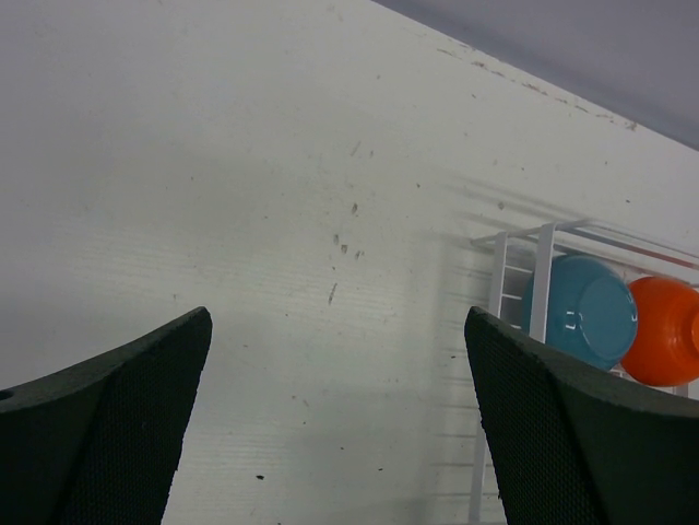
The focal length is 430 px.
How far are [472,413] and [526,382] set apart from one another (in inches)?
13.43

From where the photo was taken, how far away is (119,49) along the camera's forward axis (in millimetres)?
320

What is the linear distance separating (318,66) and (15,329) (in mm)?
311

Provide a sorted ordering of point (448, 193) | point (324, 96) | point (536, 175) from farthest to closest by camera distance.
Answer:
point (536, 175) → point (448, 193) → point (324, 96)

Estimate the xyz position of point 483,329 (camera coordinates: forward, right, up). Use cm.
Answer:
(13.2, 3.9, -2.0)

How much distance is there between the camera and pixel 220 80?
0.347m

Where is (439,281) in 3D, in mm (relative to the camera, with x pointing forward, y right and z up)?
(408, 80, -15)

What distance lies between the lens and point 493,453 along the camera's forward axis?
123 millimetres

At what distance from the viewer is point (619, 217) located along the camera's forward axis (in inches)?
19.92

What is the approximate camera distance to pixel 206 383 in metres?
0.326

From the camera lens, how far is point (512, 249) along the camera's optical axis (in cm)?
44.3

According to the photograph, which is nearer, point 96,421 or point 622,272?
point 96,421

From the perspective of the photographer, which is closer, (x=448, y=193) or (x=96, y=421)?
(x=96, y=421)

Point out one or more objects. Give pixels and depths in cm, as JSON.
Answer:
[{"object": "blue bowl", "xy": [583, 312], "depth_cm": 35.4}, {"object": "rack", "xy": [542, 282], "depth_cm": 32.2}]

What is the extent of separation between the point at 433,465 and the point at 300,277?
0.212 meters

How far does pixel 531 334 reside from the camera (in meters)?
0.324

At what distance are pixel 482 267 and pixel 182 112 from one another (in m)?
0.305

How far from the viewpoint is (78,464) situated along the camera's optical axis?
80mm
